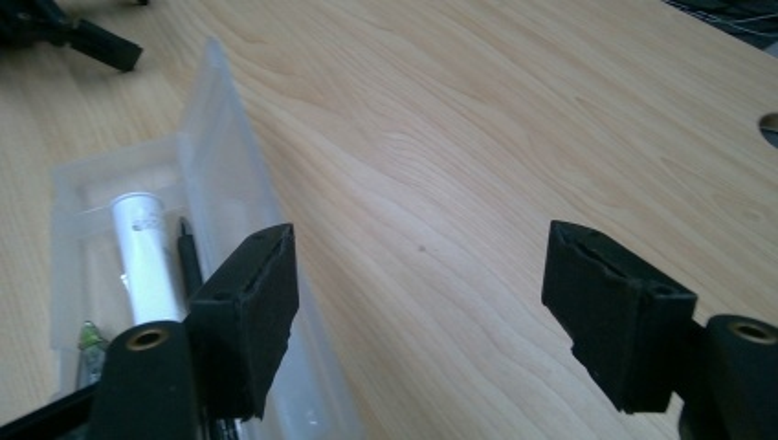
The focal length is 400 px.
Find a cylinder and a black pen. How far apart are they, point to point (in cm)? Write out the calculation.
Cylinder: pixel (145, 255), depth ≈ 20.7 cm
Black pen: pixel (189, 263), depth ≈ 21.3 cm
Difference in the image plane ≈ 2.1 cm
Depth difference = 21.3 - 20.7 = 0.6 cm
Distance = sqrt(difference in the image plane^2 + depth difference^2) = sqrt(2.1^2 + 0.6^2) = 2.2 cm
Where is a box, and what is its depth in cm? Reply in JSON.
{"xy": [70, 197], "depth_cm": 24.5}
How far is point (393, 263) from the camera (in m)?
0.23
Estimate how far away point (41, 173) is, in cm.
25.5
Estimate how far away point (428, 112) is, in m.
0.29
